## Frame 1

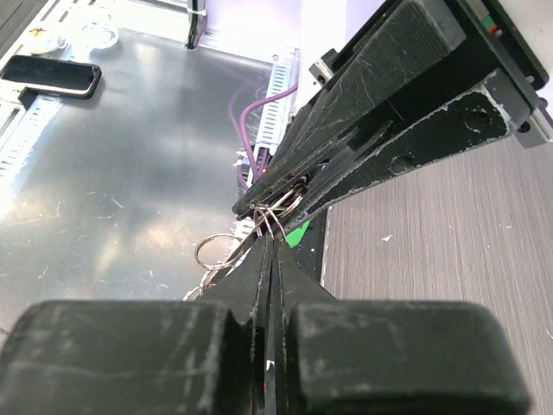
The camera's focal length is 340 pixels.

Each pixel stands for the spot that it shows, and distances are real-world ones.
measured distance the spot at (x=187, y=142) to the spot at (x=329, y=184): 0.461 m
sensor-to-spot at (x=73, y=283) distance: 0.438 m
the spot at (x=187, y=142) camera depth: 0.567 m
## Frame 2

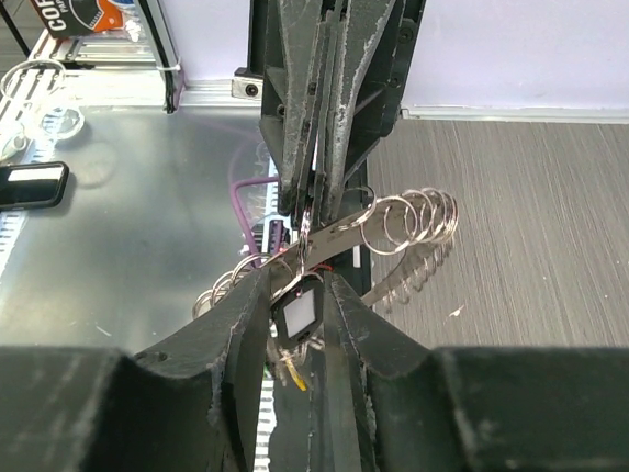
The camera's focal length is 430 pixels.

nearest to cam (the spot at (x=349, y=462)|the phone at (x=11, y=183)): The spot at (x=349, y=462)
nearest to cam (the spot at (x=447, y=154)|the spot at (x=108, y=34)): The spot at (x=447, y=154)
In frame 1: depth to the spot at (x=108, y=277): 0.447 m
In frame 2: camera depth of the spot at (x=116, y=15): 0.761 m
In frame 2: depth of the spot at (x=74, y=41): 0.775 m
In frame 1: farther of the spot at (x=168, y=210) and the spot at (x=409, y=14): The spot at (x=168, y=210)
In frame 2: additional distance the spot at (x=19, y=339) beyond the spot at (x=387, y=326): 0.400 m
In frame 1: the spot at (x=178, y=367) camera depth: 0.030 m
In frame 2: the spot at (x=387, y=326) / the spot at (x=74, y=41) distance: 0.907 m
